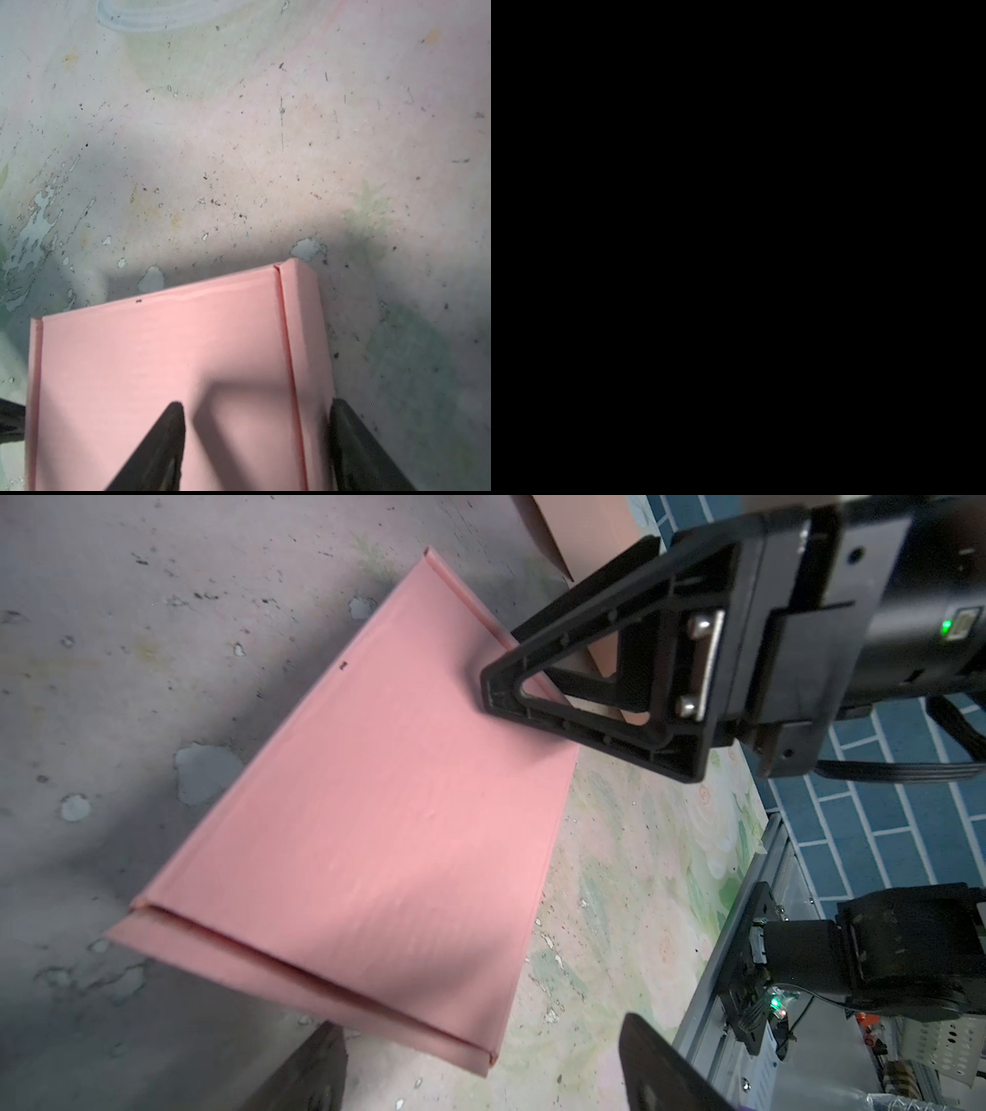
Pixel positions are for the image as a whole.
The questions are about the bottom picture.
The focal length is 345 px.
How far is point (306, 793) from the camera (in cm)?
9.4
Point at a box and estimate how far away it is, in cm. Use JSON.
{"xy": [374, 825], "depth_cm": 10.3}
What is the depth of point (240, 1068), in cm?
10.6
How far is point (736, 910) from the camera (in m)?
0.37
